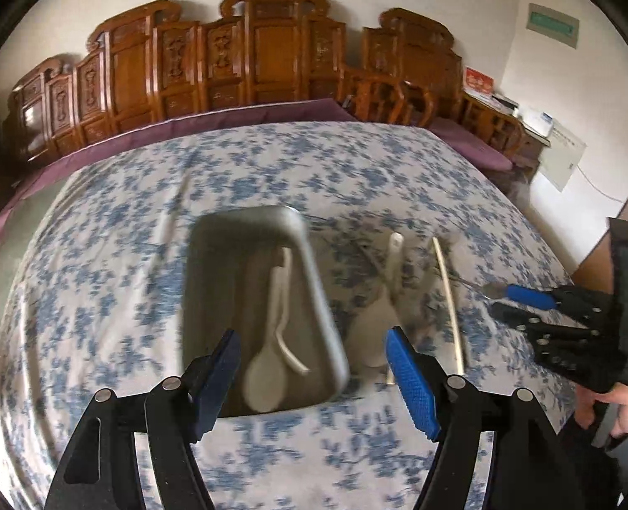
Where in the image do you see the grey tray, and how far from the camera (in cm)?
(315, 275), 23.2 cm

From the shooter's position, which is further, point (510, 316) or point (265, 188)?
point (265, 188)

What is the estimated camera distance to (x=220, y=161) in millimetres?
450

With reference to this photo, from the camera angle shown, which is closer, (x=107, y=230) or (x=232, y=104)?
(x=107, y=230)

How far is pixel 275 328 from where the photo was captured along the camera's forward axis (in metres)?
0.239

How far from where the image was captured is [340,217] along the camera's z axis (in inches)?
14.24

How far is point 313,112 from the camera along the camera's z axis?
0.975 meters

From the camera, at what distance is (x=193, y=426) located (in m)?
0.060

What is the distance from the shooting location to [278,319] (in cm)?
24.7

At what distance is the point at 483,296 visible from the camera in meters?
0.289

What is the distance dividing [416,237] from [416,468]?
296 mm

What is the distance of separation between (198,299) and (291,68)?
47.47 inches

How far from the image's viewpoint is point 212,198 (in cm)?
37.0

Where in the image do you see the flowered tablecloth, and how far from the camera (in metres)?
(298, 158), 0.468 metres

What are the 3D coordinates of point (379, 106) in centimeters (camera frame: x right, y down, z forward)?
(24.3, -55.8, 82.2)

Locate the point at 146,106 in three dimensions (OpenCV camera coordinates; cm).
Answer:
(-79.5, -72.0, 87.9)

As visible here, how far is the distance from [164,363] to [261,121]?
91.9 centimetres

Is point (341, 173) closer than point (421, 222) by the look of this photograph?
No

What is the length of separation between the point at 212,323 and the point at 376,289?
184 millimetres
